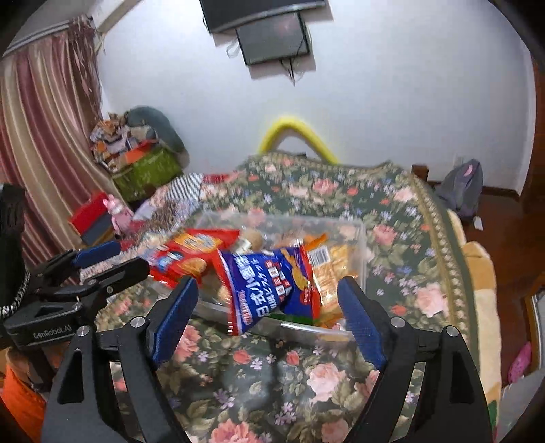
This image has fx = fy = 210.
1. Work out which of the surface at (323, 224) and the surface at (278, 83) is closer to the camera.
The surface at (323, 224).
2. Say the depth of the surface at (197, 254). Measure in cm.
Approx. 23.4 cm.
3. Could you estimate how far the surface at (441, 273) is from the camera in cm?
Approx. 23.5 cm.
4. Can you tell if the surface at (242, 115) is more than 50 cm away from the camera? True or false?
True.
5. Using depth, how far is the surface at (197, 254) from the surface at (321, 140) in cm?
Approx. 128.2 cm.
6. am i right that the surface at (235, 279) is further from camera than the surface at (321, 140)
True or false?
False.
